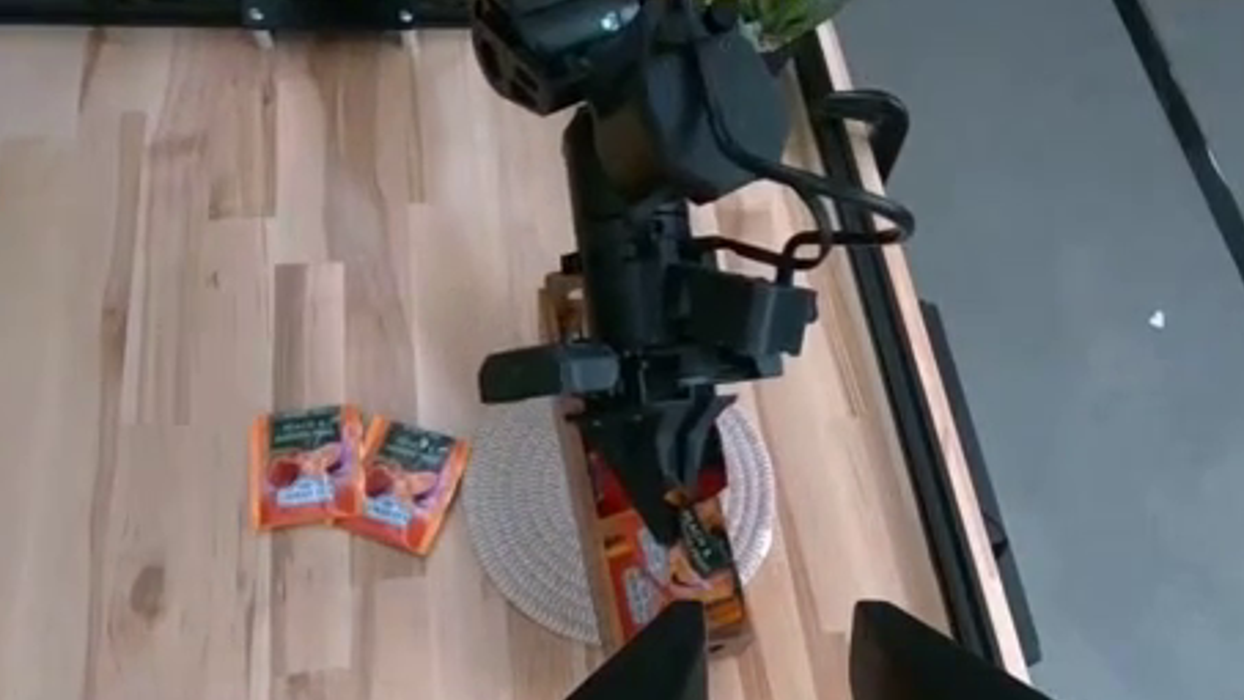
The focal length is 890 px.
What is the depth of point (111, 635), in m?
0.49
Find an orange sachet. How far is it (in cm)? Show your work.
Position in the image: (303, 443)
Opposite edges: (251, 466), (355, 466)
Apparent span = 355 - 251 = 104 px
Actual span: about 6.2 cm
Distance = focal length * actual span / apparent span = 890 * 6.2 / 104 = 53.1 cm
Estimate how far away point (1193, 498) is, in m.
1.64
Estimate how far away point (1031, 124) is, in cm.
197.2
